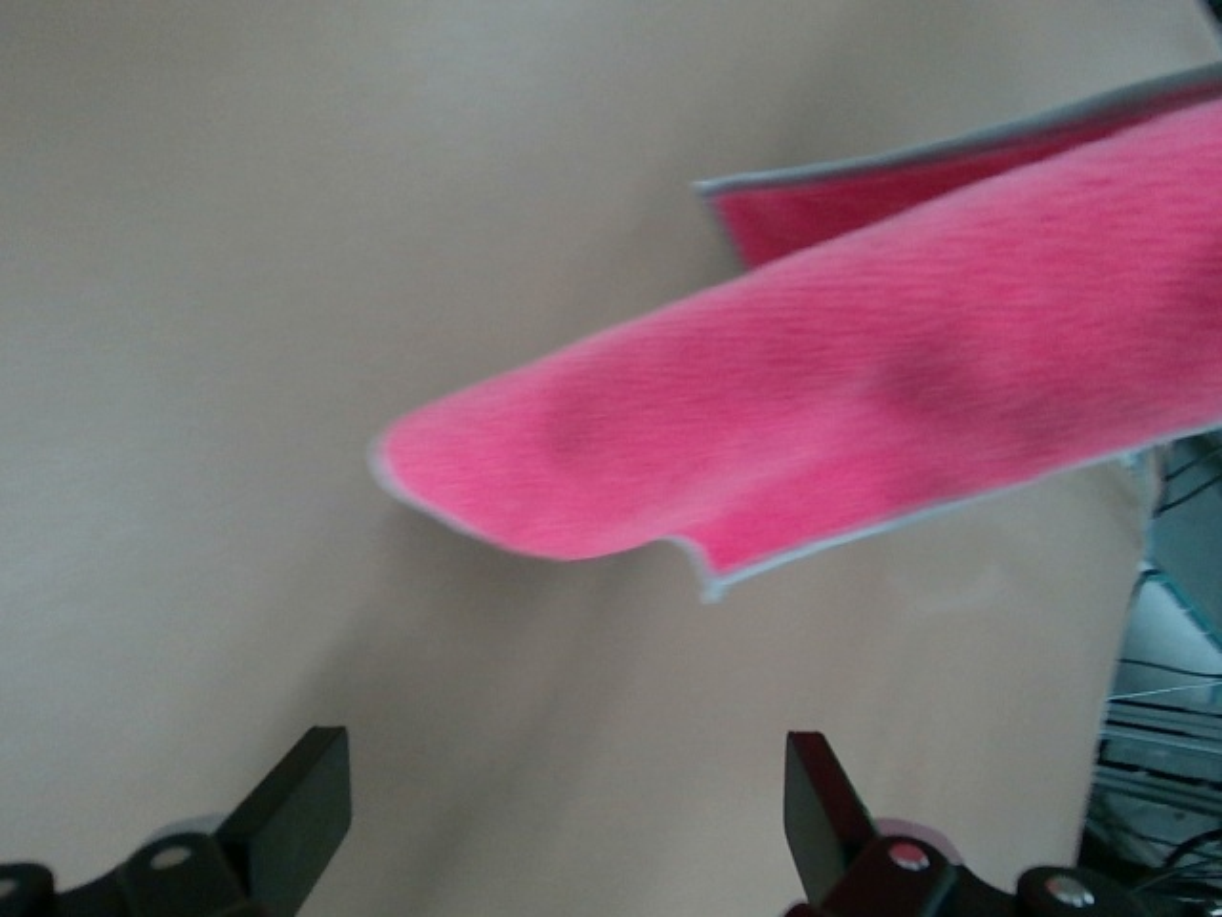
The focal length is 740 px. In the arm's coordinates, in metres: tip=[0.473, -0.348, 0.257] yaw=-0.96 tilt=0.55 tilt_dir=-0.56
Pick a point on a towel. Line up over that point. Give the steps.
Towel: pixel (965, 319)
Spot straight below the gripper: (360, 638)
Offset right in the picture ≈ 0.132 m
Offset up in the picture ≈ 0.114 m
Picture right, in the arm's axes = (cos(yaw), sin(yaw)) = (cos(-0.96), sin(-0.96)) = (0.574, -0.819)
Picture up, in the arm's axes = (-sin(yaw), cos(yaw)) = (0.819, 0.574)
Move = offset right × picture right + offset up × picture up = 0.132 × (0.574, -0.819) + 0.114 × (0.819, 0.574) = (0.169, -0.043) m
Goal = tip + move = (0.473, -0.348) + (0.169, -0.043) = (0.642, -0.391) m
Distance to move = √(0.169² + (-0.043)²) = 0.174 m
Lined up before the move (within 0.02 m)? 0.174 ≥ 0.02, so no
